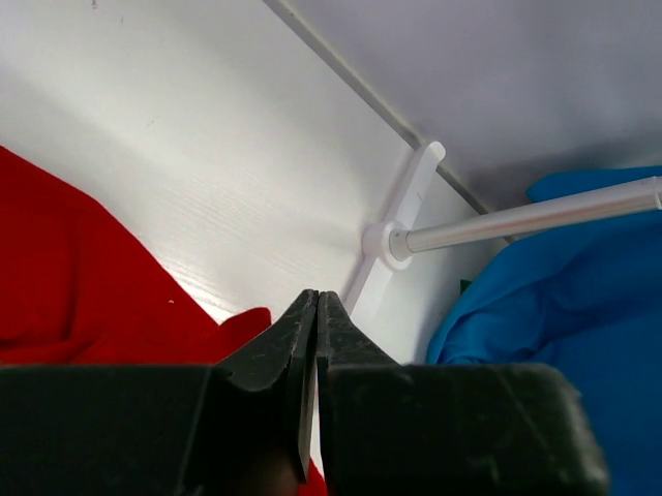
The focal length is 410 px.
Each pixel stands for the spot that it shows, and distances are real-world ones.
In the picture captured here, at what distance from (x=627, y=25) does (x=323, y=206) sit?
0.342 m

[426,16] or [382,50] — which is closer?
[426,16]

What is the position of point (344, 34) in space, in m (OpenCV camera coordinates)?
(0.013, -0.253, 0.463)

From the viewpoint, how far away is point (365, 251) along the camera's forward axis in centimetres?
43.7

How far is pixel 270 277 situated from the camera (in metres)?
0.356

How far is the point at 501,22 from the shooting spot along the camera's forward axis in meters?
0.410

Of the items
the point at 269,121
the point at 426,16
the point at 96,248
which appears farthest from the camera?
the point at 426,16

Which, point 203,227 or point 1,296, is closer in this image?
point 1,296

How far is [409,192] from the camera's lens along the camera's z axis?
486 mm

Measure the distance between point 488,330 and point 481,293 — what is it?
0.046 metres

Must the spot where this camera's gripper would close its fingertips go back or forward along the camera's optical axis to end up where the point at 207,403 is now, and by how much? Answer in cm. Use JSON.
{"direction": "back", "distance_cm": 11.5}

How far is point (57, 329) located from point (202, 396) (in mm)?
258

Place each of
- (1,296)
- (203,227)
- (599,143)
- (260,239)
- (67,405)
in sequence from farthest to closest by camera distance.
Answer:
(599,143), (260,239), (203,227), (1,296), (67,405)

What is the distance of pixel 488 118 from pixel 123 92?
0.424m

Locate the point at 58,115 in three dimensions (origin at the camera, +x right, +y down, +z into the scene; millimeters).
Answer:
(-184, -93, 267)

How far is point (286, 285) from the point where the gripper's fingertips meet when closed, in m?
0.220

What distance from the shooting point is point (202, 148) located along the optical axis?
335mm

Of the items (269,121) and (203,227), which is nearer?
(203,227)

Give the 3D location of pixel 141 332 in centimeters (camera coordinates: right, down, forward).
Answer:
(-12.9, 5.2, 26.9)

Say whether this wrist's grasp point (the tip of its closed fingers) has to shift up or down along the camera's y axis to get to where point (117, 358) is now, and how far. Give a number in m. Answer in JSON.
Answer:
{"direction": "down", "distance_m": 0.050}

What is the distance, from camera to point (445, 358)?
473 millimetres

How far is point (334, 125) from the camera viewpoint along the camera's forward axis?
44.7 cm

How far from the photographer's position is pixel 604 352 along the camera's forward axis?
1.468ft

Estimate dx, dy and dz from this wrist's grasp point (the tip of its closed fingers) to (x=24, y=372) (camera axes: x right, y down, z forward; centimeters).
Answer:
(-2.0, -0.6, -11.6)

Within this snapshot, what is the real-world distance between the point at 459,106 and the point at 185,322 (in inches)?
16.72

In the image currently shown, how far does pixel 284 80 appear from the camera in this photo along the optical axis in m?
0.410

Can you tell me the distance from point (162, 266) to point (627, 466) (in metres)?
0.471
